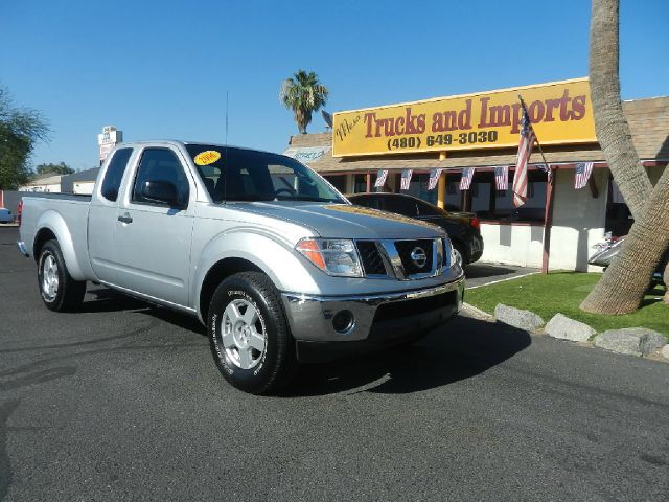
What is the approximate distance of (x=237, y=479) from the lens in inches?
105

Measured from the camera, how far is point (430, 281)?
12.7 feet

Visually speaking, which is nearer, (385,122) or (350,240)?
(350,240)

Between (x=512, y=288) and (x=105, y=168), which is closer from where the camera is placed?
(x=105, y=168)

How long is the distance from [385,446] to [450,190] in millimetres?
12812

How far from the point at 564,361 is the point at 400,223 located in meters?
2.22

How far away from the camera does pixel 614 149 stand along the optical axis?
289 inches

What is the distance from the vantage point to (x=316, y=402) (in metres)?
3.70

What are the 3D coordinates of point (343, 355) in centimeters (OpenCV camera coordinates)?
(6, 67, 347)

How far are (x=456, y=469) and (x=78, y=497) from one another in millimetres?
1839

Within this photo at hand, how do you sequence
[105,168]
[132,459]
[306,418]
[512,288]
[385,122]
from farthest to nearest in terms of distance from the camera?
[385,122] > [512,288] > [105,168] > [306,418] > [132,459]

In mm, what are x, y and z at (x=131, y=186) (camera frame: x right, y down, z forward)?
(-1899, -600, 5059)

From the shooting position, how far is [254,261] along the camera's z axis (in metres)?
3.68

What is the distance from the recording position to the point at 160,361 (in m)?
4.49

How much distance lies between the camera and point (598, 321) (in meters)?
6.46

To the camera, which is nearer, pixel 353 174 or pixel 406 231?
pixel 406 231

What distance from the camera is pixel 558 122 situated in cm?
1211

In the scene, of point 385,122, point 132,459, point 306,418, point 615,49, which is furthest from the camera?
point 385,122

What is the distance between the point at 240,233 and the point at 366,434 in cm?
162

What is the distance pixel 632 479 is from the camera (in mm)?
2777

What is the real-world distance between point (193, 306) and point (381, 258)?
1594 millimetres

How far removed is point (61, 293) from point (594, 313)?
639 cm

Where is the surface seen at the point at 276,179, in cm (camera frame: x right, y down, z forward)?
(-54, -66, 503)
